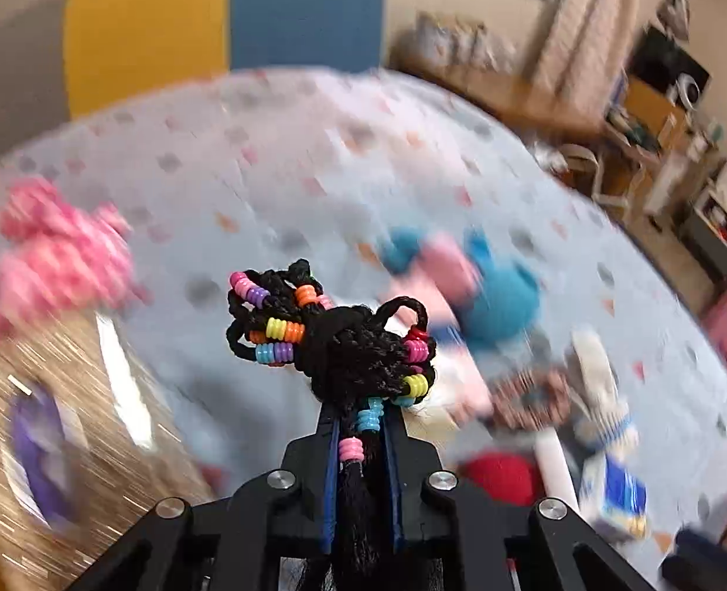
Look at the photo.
Is the distance from the camera to the spot at pixel x=272, y=184 smaller than the distance from the camera to the basket @ x=68, y=434? Write 1 for yes and 0 for no. Answer: 0
Find the distance between the beaded braid @ x=344, y=350 and the camera. Answer: 12 centimetres.
Find which of the spot at pixel x=201, y=362 and the spot at pixel x=540, y=523 lies farther from the camera. Answer: That's the spot at pixel x=201, y=362.
closest to cam between the spot at pixel x=324, y=11 and the spot at pixel x=128, y=274? Answer: The closer one is the spot at pixel x=128, y=274.
I'm trying to figure out if the spot at pixel x=502, y=218 or the spot at pixel x=252, y=514 is closer to the camera. Which? Answer: The spot at pixel x=252, y=514 is closer to the camera.
